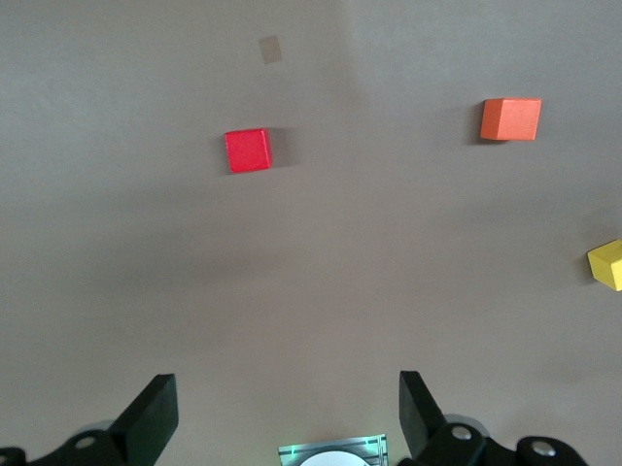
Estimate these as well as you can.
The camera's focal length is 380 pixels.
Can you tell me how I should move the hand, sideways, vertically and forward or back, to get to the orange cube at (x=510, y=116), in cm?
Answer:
right 24.8, up 18.2, forward 30.7
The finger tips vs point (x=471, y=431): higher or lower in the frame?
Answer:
higher
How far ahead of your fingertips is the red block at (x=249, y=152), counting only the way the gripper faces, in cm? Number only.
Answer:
30.7
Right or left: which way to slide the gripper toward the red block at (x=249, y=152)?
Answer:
left
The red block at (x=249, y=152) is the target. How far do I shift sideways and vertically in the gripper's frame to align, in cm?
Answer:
left 6.9, up 13.9
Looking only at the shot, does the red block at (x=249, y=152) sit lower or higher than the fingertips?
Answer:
higher
